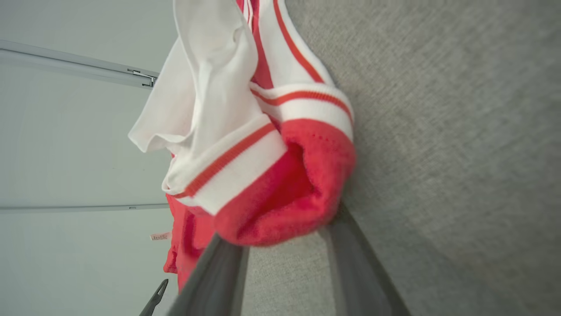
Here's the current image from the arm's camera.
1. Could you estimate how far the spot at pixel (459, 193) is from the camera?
2.6 in
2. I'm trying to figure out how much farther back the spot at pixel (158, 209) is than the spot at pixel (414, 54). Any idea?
45.2 in
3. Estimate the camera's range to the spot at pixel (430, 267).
2.9 in
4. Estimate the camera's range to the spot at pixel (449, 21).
2.6 in
